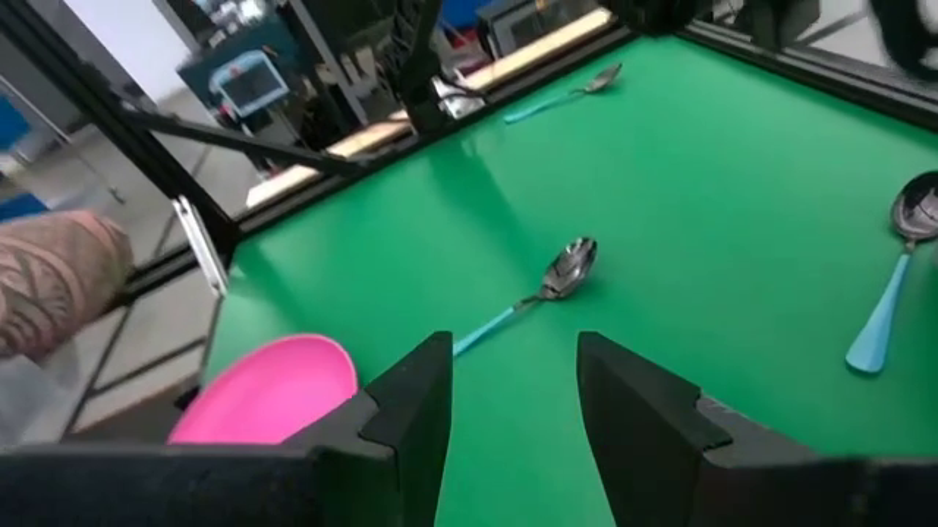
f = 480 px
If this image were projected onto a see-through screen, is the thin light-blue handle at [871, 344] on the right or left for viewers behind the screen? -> Left
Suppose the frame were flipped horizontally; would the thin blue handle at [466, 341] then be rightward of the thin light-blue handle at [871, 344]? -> Yes
